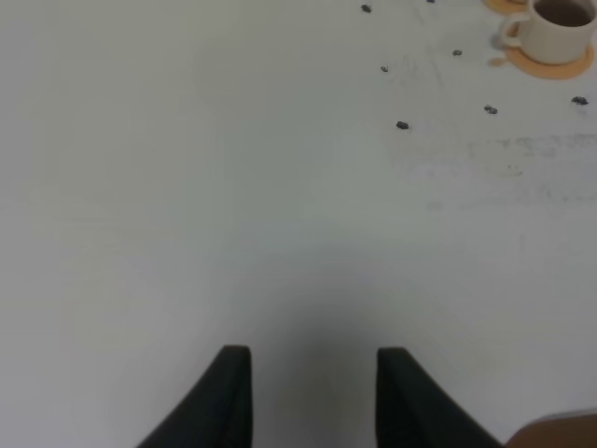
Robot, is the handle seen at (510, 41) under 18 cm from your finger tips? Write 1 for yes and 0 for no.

0

